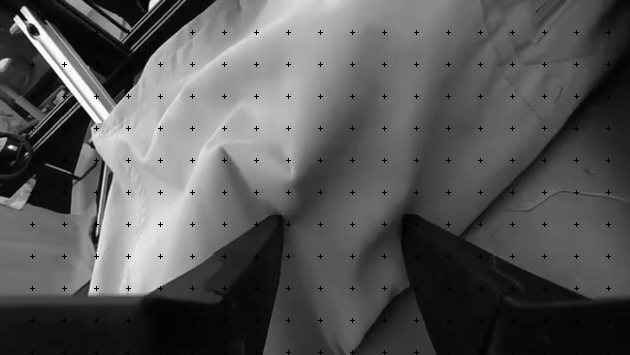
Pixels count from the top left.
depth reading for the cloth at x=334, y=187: 11.7 cm
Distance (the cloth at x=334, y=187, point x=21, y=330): 9.2 cm
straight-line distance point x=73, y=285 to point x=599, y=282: 232.8 cm
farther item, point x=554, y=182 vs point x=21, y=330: Point x=554, y=182
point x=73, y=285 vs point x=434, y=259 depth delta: 171.7 cm
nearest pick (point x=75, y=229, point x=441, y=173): Point x=441, y=173
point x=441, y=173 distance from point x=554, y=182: 3.5 cm
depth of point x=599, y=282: 8.9 cm
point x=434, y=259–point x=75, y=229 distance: 270.3 cm
